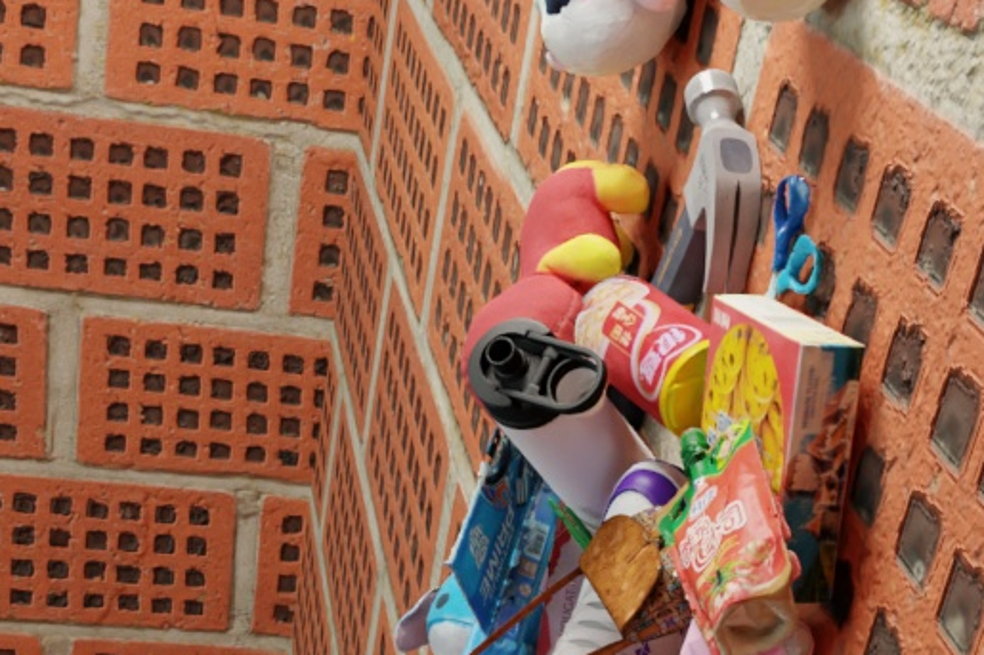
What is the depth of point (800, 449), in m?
0.955
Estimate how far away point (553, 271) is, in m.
1.217
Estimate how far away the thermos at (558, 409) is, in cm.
113.2
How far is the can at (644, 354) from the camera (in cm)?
109.4
